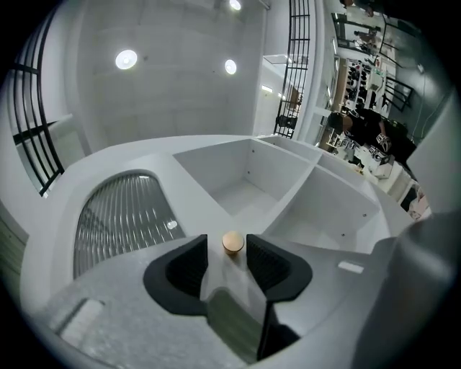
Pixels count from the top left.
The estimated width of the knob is 2 centimetres.
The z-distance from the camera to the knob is 10 centimetres.
